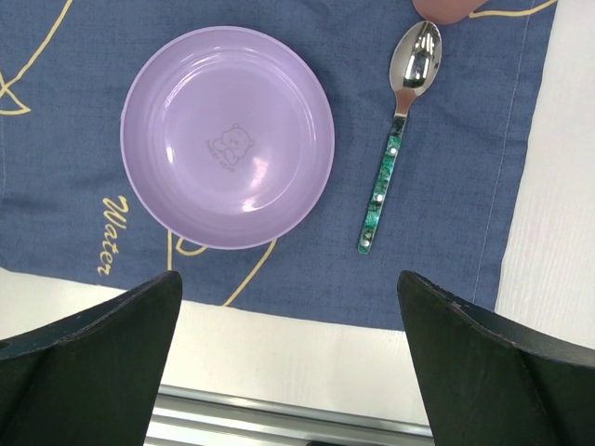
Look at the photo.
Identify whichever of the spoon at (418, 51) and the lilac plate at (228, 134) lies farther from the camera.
the lilac plate

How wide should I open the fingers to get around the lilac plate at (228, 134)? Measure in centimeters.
20.0 cm

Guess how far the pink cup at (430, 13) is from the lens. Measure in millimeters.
312 mm

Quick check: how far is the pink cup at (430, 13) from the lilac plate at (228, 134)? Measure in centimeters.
21.0 cm

